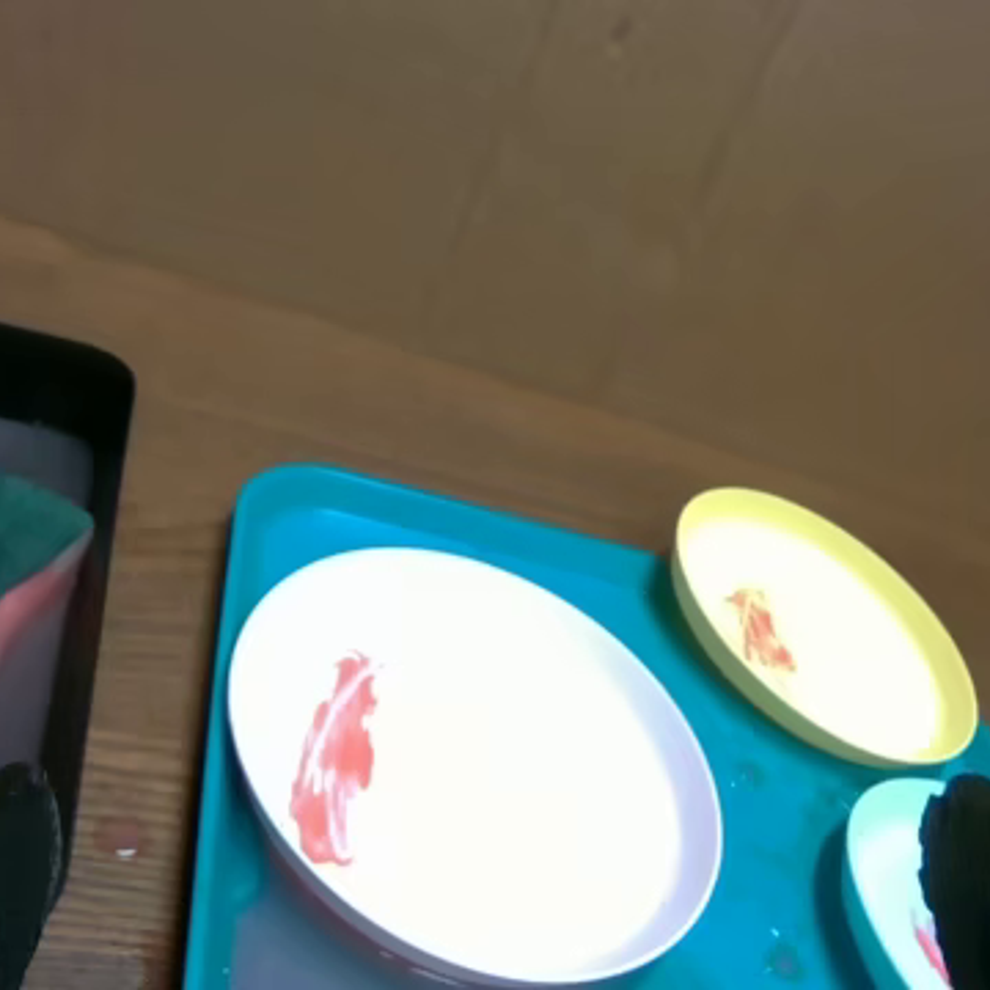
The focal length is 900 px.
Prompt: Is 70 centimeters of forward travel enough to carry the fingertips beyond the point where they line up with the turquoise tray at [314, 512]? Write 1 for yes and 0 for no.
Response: 1

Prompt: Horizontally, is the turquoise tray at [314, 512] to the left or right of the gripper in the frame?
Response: left

